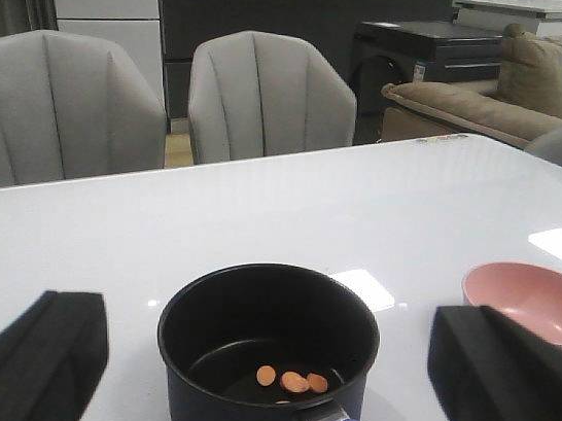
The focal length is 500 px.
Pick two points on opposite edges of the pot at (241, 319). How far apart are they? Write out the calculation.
Actual size: about 14.7 cm
Opposite edges: (169, 401), (369, 367)
Apparent size = sqrt((369 - 169)^2 + (401 - 367)^2) = 203 px
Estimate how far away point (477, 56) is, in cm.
192.4
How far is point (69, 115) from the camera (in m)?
1.176
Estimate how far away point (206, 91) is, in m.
1.215
